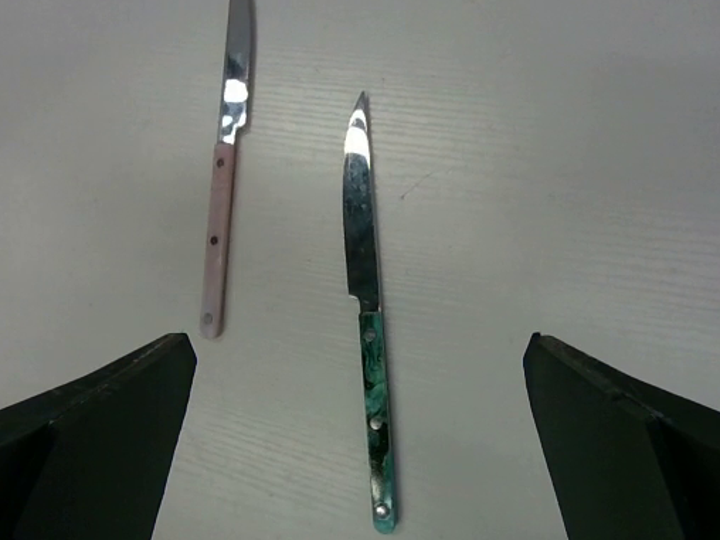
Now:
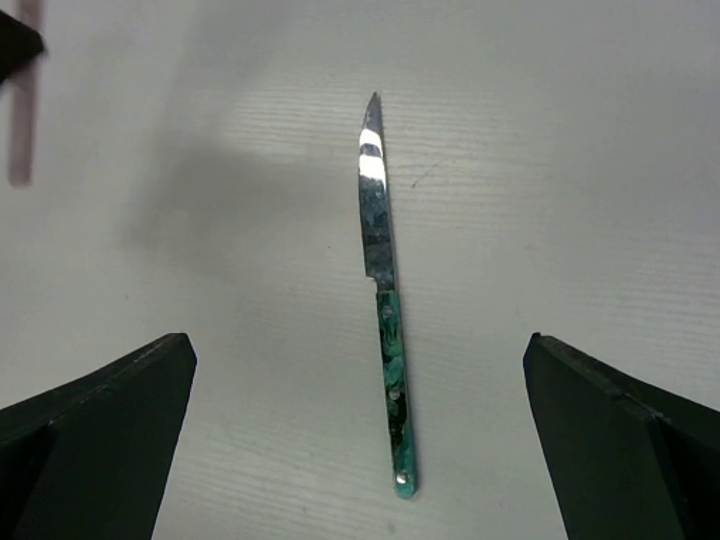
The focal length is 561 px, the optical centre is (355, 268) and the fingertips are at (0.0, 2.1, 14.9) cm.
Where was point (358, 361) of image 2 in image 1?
[338, 385]
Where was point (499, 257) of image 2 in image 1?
[492, 279]
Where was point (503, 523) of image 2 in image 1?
out of view
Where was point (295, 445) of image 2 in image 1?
[269, 470]
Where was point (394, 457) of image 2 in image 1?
[374, 488]
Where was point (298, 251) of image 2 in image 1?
[275, 263]
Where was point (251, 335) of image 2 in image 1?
[225, 351]
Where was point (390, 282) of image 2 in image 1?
[374, 302]
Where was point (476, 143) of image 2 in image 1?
[472, 154]
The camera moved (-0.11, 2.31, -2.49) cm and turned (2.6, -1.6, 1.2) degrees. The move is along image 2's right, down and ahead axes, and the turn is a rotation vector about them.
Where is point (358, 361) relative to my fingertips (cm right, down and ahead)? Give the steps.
In image 1: (338, 385)
Lens distortion: small
Corrected for the turn = (338, 385) rotated by (-2.6, 1.6, -1.2) degrees = (356, 412)
Shift in y = 412 - 361 = 51 px
Pixels from centre = 412 - 268 = 144 px
Depth = (focal length × move down - pixels from centre × move ahead) / shift = (561 × 2.31 - 144 × (-2.49)) / 51 = (1295.91 - (-358.56)) / 51 = 1654.47 / 51 = 32.4 cm
Right of the camera = (x - centre x) × depth / focal length = (358 - 355) × 32.4 / 561 = 0.2 cm
Down from the camera = (y - centre y) × depth / focal length = (361 - 268) × 32.4 / 561 = 5.4 cm
From the fingertips = (right, down, depth) - fingertips = (0.2, 5.4, 32.4) - (0.0, 2.1, 14.9) = (0.2, 3.3, 17.5) cm
Between the fingers? no
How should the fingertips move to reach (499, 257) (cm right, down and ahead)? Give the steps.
In image 1: (492, 279)
Lens distortion: small
Corrected for the turn = (492, 279) rotated by (-2.6, 1.6, -1.2) degrees = (509, 302)
Shift in y = 302 - 257 = 45 px
Pixels from centre = 302 - 268 = 34 px
Depth = (focal length × move down - pixels from centre × move ahead) / shift = (561 × 2.31 - 34 × (-2.49)) / 45 = (1295.91 - (-84.66)) / 45 = 1380.57 / 45 = 30.7 cm
Right of the camera = (x - centre x) × depth / focal length = (499 - 355) × 30.7 / 561 = 7.9 cm
Down from the camera = (y - centre y) × depth / focal length = (257 - 268) × 30.7 / 561 = -0.6 cm
From the fingertips = (right, down, depth) - fingertips = (7.9, -0.6, 30.7) - (0.0, 2.1, 14.9) = (7.9, -2.7, 15.8) cm
Between the fingers? no
